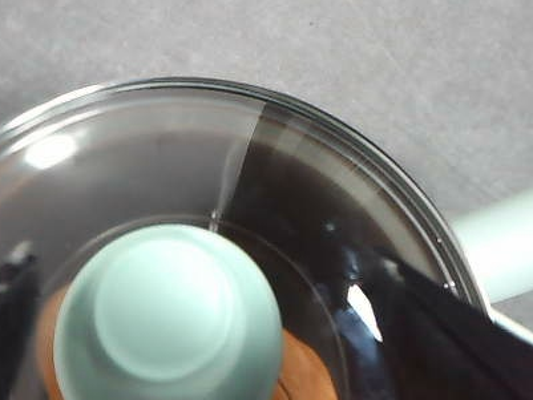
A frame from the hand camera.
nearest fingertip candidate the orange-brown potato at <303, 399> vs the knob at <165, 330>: The knob.
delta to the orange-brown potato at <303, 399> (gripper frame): 0.024 m right, 0.043 m down and 0.010 m forward.
